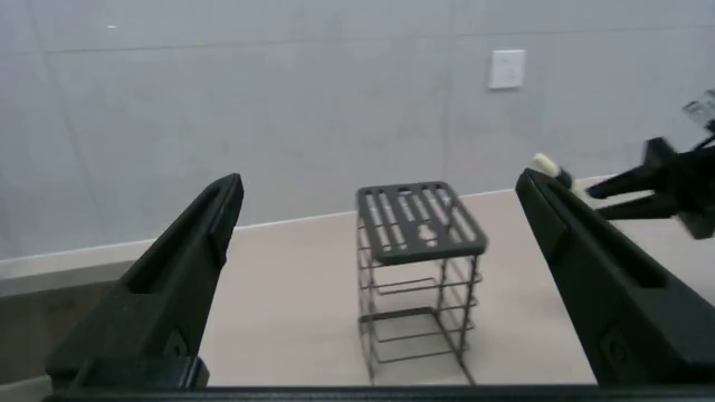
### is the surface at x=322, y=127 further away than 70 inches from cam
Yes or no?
No.

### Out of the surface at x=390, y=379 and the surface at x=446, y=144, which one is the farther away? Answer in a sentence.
Between the surface at x=390, y=379 and the surface at x=446, y=144, the object deeper in the scene is the surface at x=446, y=144.

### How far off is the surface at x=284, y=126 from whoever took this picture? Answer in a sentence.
In this image, the depth of the surface at x=284, y=126 is roughly 30.6 inches.

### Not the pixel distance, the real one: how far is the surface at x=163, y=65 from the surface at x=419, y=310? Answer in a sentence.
Between the surface at x=163, y=65 and the surface at x=419, y=310, the distance is 25.0 inches.

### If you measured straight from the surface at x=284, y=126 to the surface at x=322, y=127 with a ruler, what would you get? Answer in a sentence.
The direct distance between the surface at x=284, y=126 and the surface at x=322, y=127 works out to 3.2 inches.

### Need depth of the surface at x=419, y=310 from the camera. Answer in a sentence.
The distance between the camera and the surface at x=419, y=310 comes out to 21.9 inches.

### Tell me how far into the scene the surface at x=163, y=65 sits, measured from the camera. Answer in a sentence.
The distance between the lens and the surface at x=163, y=65 is 26.6 inches.

